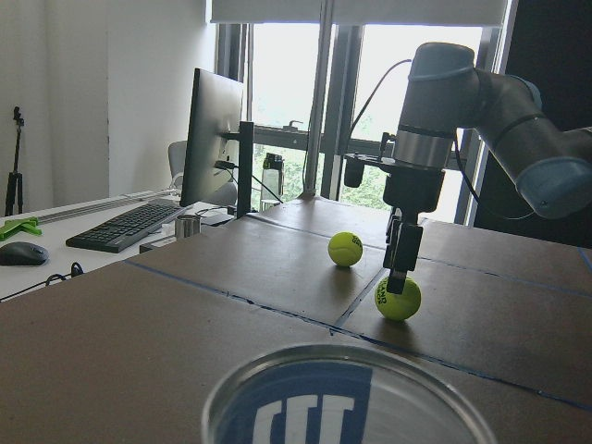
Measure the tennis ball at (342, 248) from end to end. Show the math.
True size ≈ 6.4 cm
Edge pixels: (327, 248), (362, 248)
Size in pixels = 362 - 327 = 35 px
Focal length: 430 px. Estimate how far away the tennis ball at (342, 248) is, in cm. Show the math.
Depth = focal length * true size / size in pixels = 430 * 6.4 / 35 = 78.6 cm
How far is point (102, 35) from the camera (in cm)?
198.8
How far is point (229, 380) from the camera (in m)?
0.46
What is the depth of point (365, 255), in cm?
90.8
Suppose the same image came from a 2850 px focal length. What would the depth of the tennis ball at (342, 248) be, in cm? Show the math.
Depth = focal length * true size / size in pixels = 2850 * 6.4 / 35 = 521.1 cm
